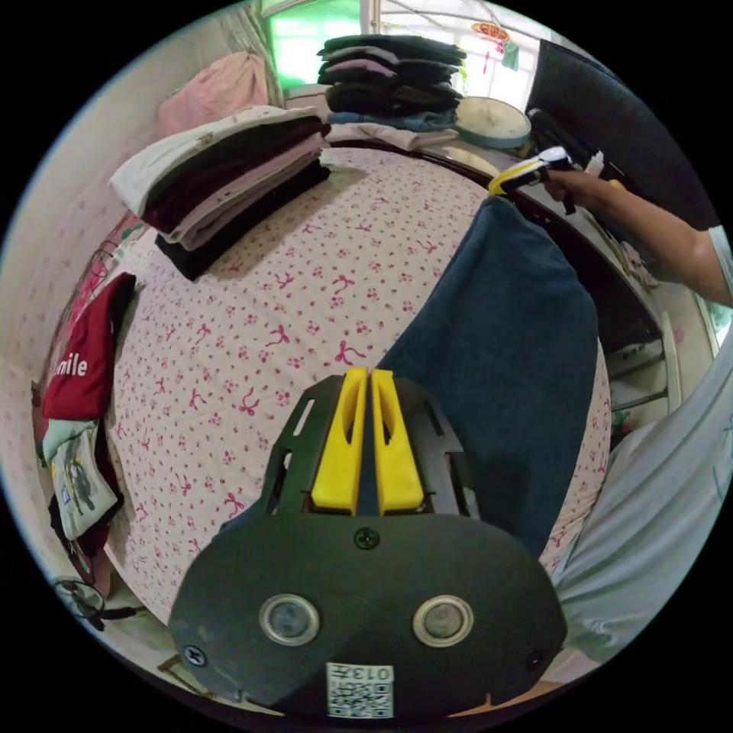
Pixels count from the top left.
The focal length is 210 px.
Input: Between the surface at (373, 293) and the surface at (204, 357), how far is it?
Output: About 277 millimetres
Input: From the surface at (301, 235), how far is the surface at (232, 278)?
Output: About 149 millimetres
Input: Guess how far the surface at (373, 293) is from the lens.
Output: About 295 millimetres
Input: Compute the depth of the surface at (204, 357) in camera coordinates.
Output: About 274 millimetres
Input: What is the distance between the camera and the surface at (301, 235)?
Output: About 340 millimetres
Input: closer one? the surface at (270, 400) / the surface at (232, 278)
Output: The surface at (270, 400)
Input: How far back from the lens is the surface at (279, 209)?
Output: About 373 millimetres
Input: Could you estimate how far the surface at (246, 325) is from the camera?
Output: About 287 millimetres
